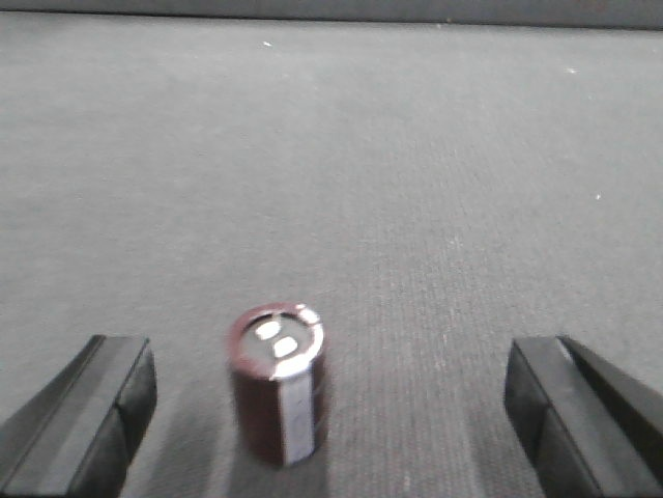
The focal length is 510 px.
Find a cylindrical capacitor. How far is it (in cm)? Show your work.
Pixel: (277, 341)
Opposite edges: (275, 303), (278, 465)
Size in the image = √((278 − 275)² + (465 − 303)²) = 162 px
Real size ≈ 5.0 cm
Distance from the camera = focal length × real size ÷ size in the image = 510 × 5.0 ÷ 162 = 15.7 cm
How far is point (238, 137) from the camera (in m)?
0.35
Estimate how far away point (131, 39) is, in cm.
51.6
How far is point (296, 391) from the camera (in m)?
0.14
